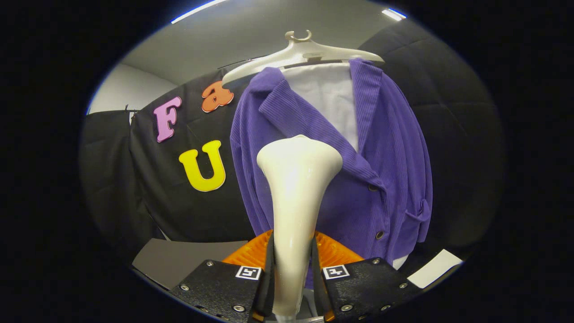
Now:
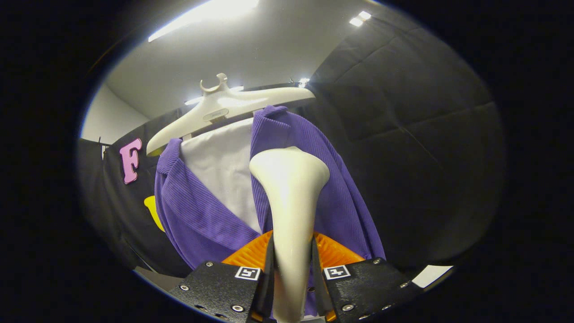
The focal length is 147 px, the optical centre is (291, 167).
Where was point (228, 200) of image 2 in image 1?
[331, 117]
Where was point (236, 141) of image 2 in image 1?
[337, 75]
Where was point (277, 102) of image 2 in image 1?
[358, 58]
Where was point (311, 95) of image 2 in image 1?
[380, 59]
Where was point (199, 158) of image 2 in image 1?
[301, 82]
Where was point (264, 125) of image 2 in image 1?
[362, 68]
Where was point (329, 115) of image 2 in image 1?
hidden
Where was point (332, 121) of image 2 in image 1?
hidden
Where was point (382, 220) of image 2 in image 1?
hidden
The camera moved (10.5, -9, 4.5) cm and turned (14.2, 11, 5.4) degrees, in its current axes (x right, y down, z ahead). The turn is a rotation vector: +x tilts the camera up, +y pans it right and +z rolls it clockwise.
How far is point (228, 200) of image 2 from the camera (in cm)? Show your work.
Same point in image 1: (331, 117)
Lens distortion: too large to triangulate
Depth by eye ≈ 19.6 cm
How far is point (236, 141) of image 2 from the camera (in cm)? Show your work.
Same point in image 1: (337, 75)
Lens distortion: too large to triangulate
Depth by eye ≈ 21.0 cm
